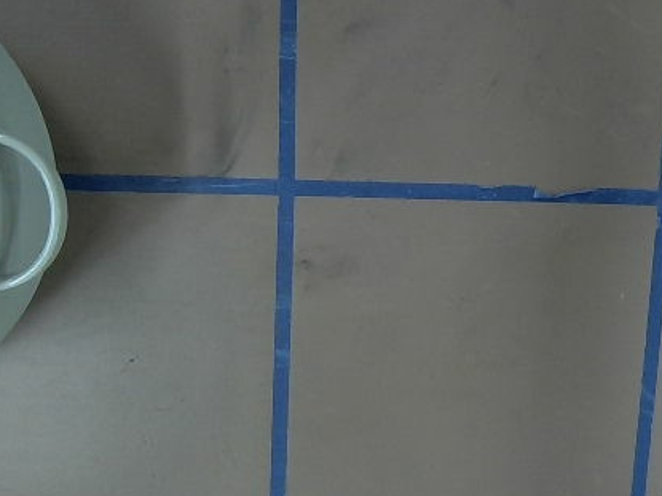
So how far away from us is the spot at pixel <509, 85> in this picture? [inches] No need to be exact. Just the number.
17
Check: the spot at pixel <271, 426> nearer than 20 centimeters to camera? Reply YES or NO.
NO
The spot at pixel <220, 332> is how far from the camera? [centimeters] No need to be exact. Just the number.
46
